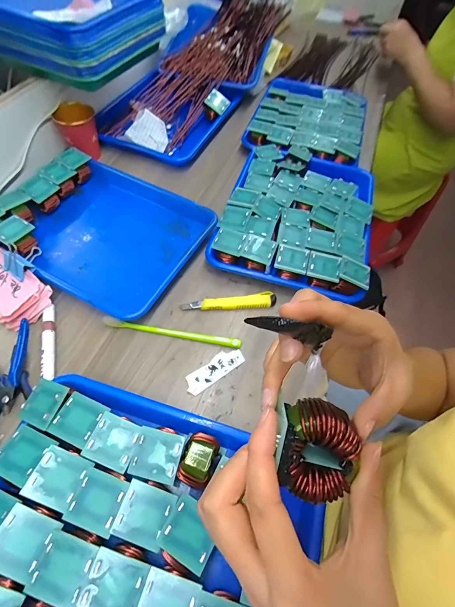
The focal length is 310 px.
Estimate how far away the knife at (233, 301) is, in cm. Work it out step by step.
Opposite edges: (181, 305), (276, 300)
True size across the line of sight: about 13.9 cm
Size in pixels = sqrt((276 - 181)^2 + (305 - 300)^2) = 95 px
Depth = focal length * true size / size in pixels = 310 * 13.9 / 95 = 45.4 cm
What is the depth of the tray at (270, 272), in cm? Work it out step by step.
Opposite edges: (205, 252), (365, 291)
True size across the line of sight: about 28.3 cm
Size in pixels = sqrt((365 - 205)^2 + (291 - 252)^2) = 165 px
Depth = focal length * true size / size in pixels = 310 * 28.3 / 165 = 53.2 cm
